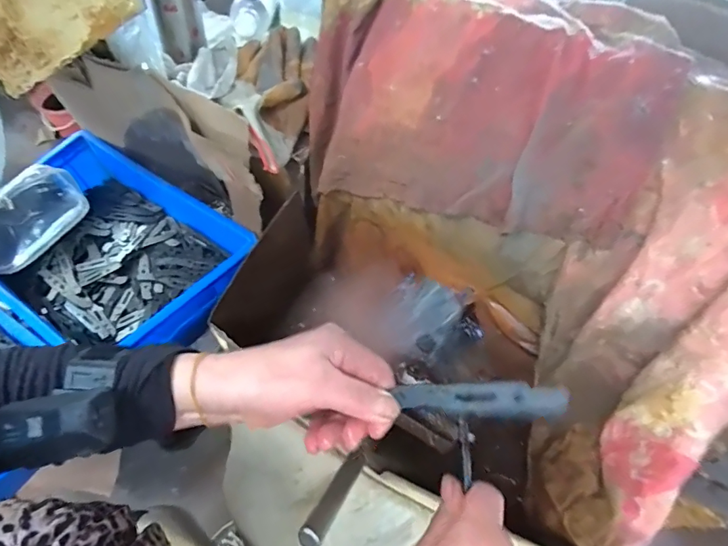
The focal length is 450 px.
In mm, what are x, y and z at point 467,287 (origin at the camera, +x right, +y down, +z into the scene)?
(125, 18, 570)

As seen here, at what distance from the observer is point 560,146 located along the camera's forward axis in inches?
17.37

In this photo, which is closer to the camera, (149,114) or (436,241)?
(436,241)

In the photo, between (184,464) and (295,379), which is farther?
(184,464)

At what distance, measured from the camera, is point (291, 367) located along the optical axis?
27.1 cm

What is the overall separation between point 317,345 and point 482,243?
0.290m

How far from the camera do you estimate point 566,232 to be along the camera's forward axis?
0.460 m

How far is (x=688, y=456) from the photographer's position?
17.07 inches

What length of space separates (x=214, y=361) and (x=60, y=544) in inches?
4.68

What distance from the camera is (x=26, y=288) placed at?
69.6cm

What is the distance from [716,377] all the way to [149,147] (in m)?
0.790

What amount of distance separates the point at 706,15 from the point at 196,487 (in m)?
2.486

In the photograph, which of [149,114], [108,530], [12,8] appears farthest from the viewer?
[149,114]

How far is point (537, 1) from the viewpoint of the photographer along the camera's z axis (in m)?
0.554

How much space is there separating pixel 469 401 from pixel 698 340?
28.8 centimetres

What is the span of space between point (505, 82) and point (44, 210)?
728 millimetres

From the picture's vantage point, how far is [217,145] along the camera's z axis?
535 mm

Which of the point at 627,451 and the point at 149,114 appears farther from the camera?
the point at 149,114

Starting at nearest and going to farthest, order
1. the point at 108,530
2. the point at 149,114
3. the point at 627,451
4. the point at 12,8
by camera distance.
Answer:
1. the point at 108,530
2. the point at 12,8
3. the point at 627,451
4. the point at 149,114

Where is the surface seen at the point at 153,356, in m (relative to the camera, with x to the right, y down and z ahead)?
(-0.139, 0.055, 0.283)

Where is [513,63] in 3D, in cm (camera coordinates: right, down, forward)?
(14.3, -20.3, 45.3)

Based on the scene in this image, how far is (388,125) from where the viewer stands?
0.484 metres

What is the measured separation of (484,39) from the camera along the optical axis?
0.447 metres
